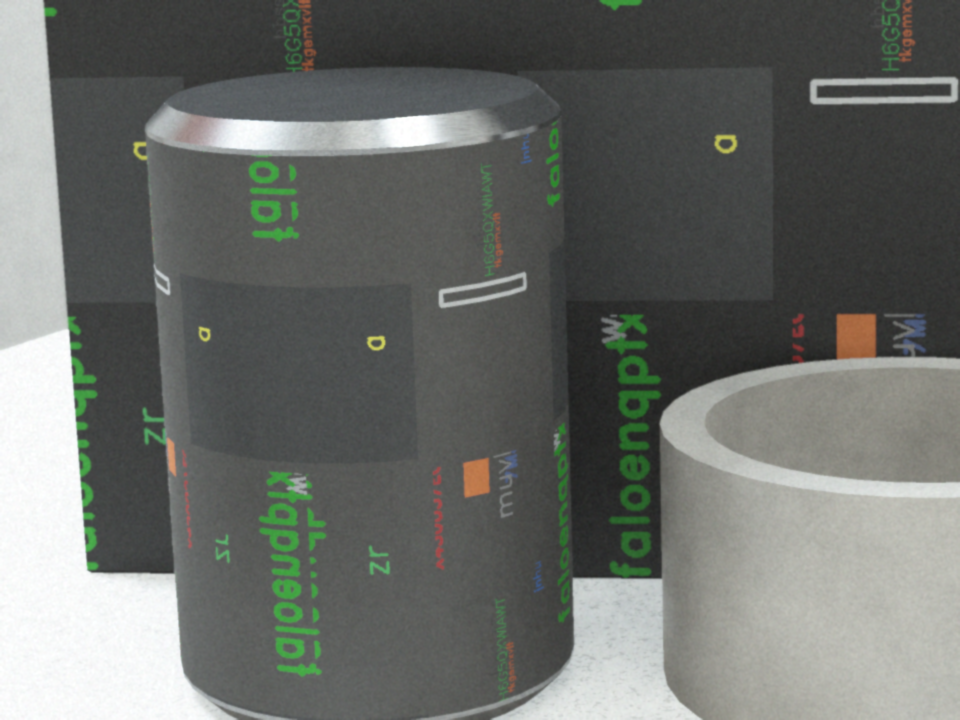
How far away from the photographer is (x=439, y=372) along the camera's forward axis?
1.373ft

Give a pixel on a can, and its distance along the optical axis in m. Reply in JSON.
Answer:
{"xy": [365, 391], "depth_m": 0.416}

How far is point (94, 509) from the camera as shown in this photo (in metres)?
0.524

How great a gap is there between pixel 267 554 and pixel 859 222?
0.462ft

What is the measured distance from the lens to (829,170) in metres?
0.487

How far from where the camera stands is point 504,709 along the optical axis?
44.3 cm

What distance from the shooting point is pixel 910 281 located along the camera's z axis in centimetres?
49.0

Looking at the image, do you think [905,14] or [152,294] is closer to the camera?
[905,14]

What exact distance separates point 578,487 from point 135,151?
114 mm

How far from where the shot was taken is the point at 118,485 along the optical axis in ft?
1.712

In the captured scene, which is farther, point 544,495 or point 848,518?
point 544,495

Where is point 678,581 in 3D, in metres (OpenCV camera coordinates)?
(0.036, 0.040, 0.443)

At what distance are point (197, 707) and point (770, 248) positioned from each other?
14.4 cm

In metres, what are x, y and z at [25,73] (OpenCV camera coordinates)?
(-0.520, -0.328, 2.831)

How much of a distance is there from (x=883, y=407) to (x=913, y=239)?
1.33 inches

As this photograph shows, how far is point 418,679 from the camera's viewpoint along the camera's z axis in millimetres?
430

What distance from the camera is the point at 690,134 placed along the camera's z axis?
488 mm

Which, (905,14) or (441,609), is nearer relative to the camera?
(441,609)
